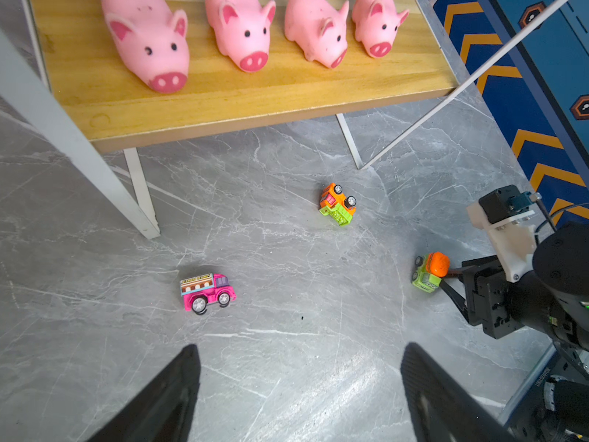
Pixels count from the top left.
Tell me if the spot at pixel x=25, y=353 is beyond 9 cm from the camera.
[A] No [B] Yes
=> [B] Yes
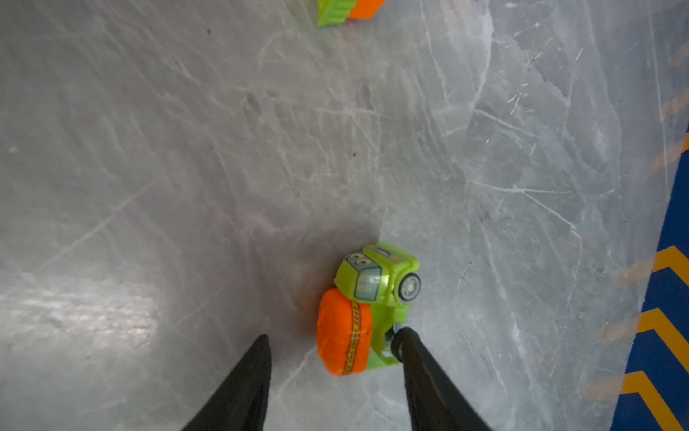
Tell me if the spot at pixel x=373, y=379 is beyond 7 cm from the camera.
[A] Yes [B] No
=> [A] Yes
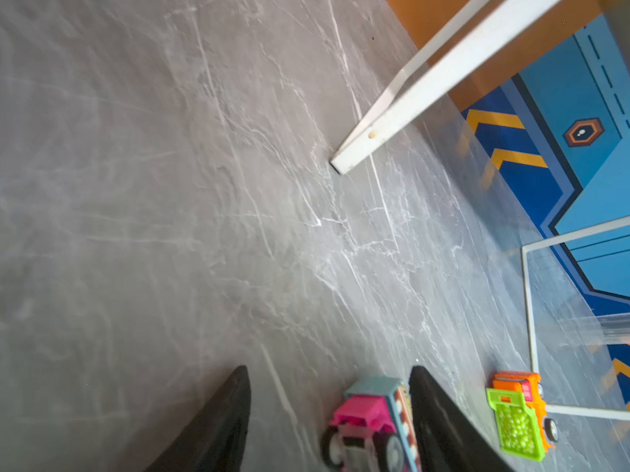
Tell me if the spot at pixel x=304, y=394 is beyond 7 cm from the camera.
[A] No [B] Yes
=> [B] Yes
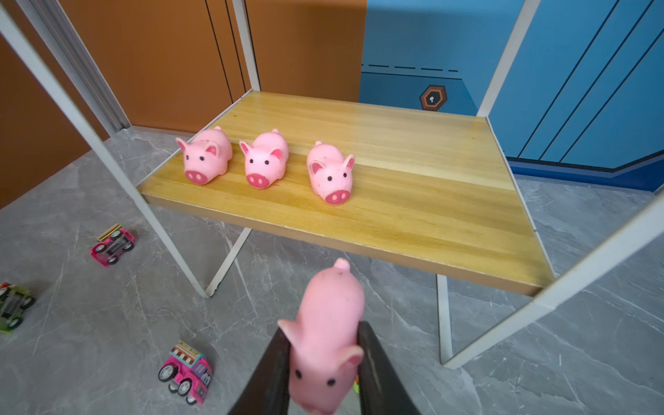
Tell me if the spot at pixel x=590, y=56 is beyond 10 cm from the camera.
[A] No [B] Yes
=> [B] Yes
